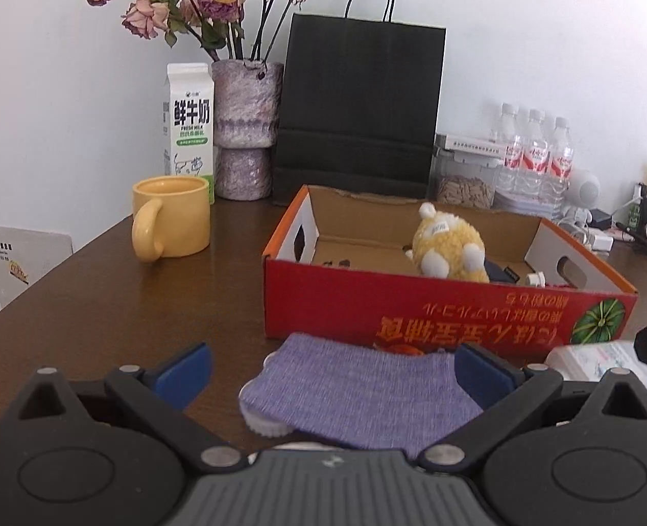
the yellow fluffy plush toy at pixel column 449, row 247 distance from lens (centimetres) = 25.5
Distance (the lilac knitted sock at pixel column 362, row 395, the dark brown wooden table at pixel column 96, row 298) (centimetres) = 26.1
nearest to cam (the white ridged lid at pixel column 265, row 424|the dark brown wooden table at pixel column 96, row 298) = white ridged lid
point column 378, row 351 or the lilac knitted sock at pixel column 362, row 395 in front = lilac knitted sock at pixel column 362, row 395
point column 413, row 118 z-depth (centimetres) = 56.1
point column 165, row 348 z-depth (centimetres) = 27.2
